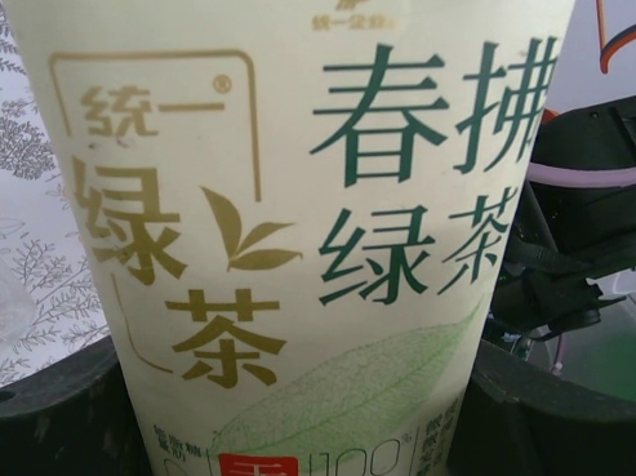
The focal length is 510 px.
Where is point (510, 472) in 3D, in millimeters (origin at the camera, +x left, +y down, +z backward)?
(-28, 35, -75)

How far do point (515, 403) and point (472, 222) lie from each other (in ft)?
0.100

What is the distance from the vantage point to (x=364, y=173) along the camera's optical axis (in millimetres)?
54

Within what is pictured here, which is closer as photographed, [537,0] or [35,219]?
[537,0]

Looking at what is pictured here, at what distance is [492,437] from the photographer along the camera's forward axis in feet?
0.264

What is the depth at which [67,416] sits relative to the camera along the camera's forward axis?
6.6cm

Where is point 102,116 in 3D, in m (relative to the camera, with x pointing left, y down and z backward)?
(0.022, -0.012, -0.050)

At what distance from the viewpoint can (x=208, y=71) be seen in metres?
0.047

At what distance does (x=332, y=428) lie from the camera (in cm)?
7.0

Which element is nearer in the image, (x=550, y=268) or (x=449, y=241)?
(x=449, y=241)

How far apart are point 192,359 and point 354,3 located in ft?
0.150

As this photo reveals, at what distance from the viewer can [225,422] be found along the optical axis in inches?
2.70

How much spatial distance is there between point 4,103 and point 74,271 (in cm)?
15.7

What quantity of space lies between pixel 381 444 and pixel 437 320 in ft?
0.070

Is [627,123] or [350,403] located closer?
[350,403]

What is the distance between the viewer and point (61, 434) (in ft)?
0.210

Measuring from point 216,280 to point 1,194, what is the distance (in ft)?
1.285

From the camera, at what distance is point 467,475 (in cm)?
9.1

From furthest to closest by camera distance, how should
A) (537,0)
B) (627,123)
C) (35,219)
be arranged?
(35,219), (627,123), (537,0)

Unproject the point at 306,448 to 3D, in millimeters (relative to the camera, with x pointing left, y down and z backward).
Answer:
(2, 29, -71)

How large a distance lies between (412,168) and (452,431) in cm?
5.7

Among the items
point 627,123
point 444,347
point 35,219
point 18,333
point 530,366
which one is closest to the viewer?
point 444,347

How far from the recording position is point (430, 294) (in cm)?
6.5
